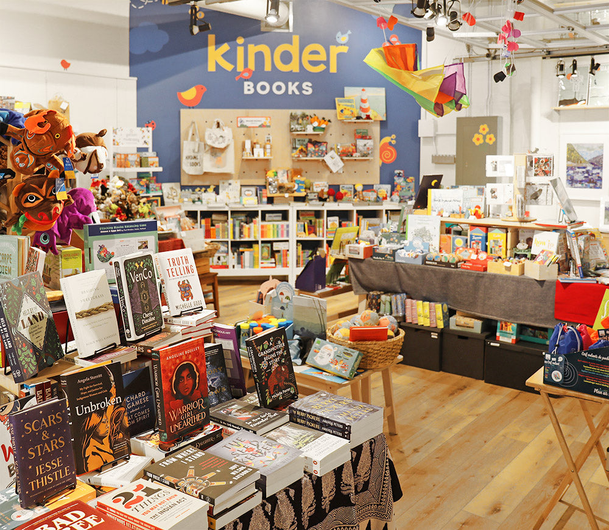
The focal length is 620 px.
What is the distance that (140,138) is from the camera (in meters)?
7.96

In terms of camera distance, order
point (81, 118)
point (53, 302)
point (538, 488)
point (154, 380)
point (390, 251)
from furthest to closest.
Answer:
1. point (81, 118)
2. point (390, 251)
3. point (538, 488)
4. point (53, 302)
5. point (154, 380)

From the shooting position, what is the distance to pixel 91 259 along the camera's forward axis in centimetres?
249

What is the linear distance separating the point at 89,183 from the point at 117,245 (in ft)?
19.1

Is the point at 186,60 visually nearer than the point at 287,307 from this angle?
No

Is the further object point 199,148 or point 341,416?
point 199,148

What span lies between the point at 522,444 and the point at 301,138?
6.28 metres

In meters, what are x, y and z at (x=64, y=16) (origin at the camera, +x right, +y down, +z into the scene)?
(-3.04, -3.14, 7.80)

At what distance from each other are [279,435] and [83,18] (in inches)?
297

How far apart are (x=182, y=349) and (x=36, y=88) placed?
21.6 feet

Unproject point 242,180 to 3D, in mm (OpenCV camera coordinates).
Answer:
(-931, -1275, 9281)

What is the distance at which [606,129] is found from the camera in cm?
798

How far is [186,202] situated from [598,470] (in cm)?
663

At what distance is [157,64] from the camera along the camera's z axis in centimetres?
880

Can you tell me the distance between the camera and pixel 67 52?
310 inches

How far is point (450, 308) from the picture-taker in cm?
536

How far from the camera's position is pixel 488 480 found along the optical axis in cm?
353

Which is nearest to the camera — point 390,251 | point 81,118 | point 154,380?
point 154,380

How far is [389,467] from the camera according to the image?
240 cm

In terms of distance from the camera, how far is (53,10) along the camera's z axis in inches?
303

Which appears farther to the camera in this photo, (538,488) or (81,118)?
(81,118)

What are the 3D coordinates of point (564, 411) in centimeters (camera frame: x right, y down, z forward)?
(189, 106, 447)

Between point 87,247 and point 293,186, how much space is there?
267 inches
